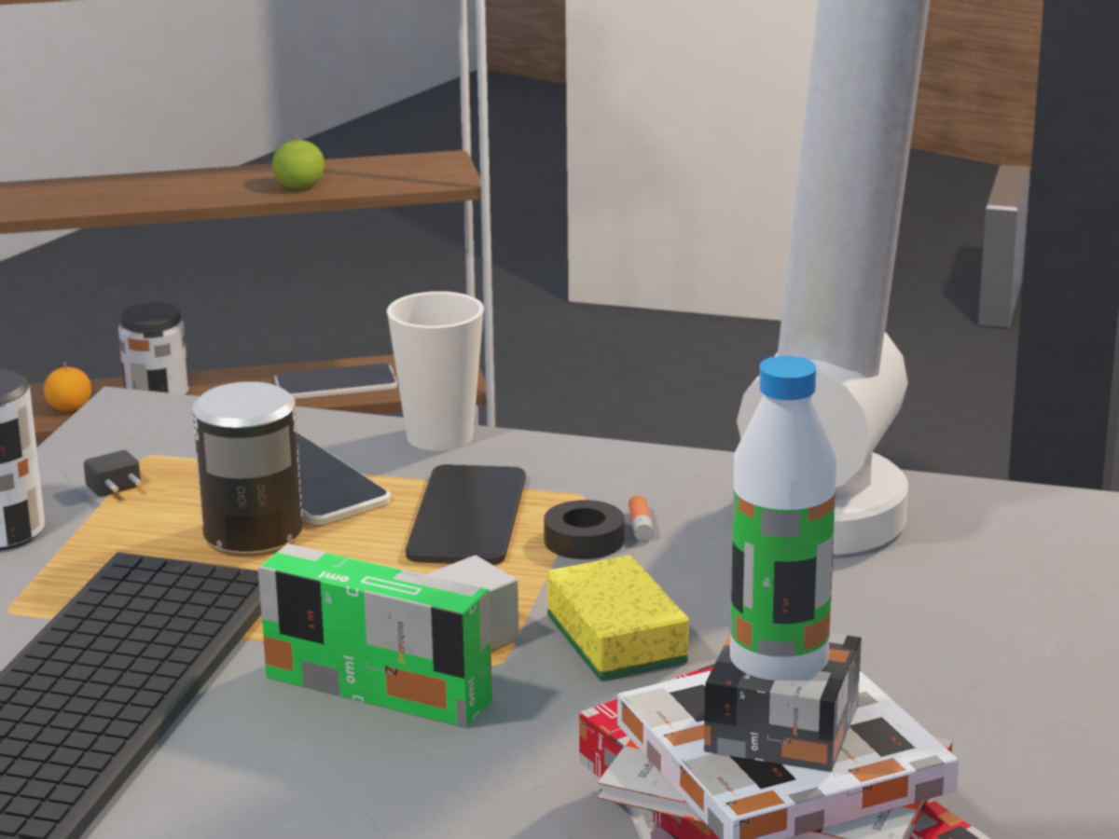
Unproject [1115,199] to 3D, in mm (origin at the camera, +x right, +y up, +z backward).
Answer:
(626, 247, -2688)

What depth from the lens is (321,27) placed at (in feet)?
17.183

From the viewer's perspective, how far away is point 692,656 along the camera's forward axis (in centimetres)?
161.0

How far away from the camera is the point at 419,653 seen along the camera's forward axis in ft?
4.999

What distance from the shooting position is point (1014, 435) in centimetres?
283.6

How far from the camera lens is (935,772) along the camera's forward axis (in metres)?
1.324

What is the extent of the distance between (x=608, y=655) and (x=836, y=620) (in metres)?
0.179

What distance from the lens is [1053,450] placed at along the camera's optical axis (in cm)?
283.1

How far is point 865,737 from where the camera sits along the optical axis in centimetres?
134.8

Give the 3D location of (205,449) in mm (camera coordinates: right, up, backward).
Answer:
(-255, -22, -1723)

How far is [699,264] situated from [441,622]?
280.7 cm

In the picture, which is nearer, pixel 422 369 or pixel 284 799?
pixel 284 799

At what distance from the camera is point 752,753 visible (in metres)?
1.326

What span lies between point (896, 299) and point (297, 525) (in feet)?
8.975

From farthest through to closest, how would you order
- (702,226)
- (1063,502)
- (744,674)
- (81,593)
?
(702,226) → (1063,502) → (81,593) → (744,674)

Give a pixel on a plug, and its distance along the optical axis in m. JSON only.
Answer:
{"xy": [112, 473], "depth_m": 1.838}

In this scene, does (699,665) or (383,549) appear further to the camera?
(383,549)

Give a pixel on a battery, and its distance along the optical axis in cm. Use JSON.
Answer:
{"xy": [641, 518], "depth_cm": 176.7}

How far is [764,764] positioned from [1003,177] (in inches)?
122.00
